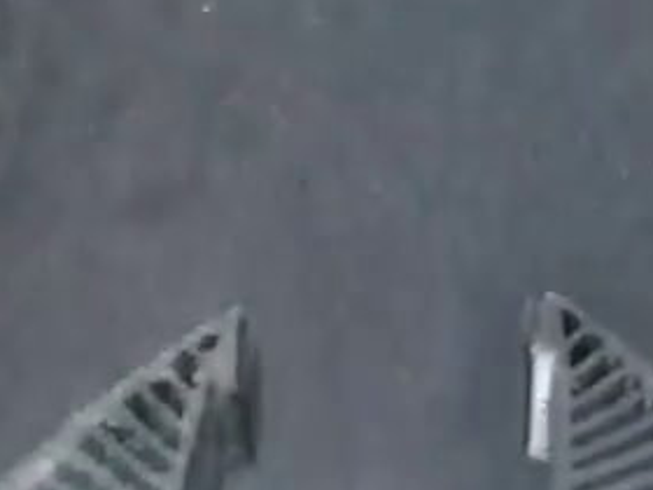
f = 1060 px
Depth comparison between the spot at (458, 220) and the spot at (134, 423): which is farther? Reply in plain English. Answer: Farther: the spot at (458, 220)
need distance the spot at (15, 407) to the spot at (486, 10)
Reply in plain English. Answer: Somewhere around 113 millimetres.
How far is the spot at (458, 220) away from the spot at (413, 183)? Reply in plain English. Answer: I get 11 millimetres.
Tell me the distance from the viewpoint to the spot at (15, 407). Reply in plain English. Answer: It's roughly 192 millimetres from the lens.
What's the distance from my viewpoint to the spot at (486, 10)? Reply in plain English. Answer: 200 millimetres.
